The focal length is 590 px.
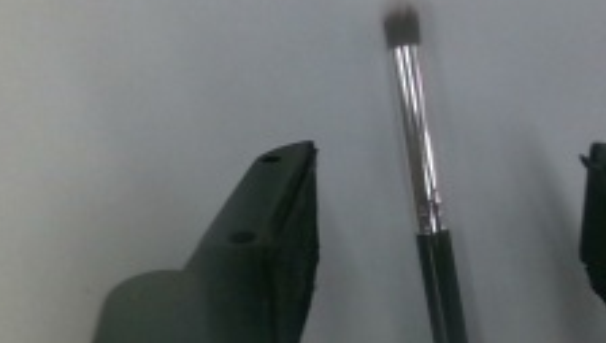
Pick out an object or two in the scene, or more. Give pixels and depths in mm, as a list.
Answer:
- unlabelled brush (434, 233): 129 mm

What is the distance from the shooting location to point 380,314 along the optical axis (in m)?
0.134

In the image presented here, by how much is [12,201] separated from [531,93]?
0.126 meters

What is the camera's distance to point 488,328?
0.129m

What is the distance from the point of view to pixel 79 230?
0.151 metres

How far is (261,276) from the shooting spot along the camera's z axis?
70mm

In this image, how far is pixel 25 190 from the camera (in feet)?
0.504

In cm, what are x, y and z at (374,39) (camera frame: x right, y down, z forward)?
(1.7, -3.0, 13.3)

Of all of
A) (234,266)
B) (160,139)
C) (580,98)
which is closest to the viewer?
(234,266)

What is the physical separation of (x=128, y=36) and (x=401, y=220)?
0.078 m

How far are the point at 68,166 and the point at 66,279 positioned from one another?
27 millimetres

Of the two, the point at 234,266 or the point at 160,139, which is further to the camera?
the point at 160,139

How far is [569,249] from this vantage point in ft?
0.408

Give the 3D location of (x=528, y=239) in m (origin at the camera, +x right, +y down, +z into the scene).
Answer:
(0.051, 0.015, 0.126)

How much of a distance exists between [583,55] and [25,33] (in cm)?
13.2

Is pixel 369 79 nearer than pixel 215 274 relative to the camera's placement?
No

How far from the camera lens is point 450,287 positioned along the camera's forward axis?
127 mm

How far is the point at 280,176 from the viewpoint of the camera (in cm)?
8.7
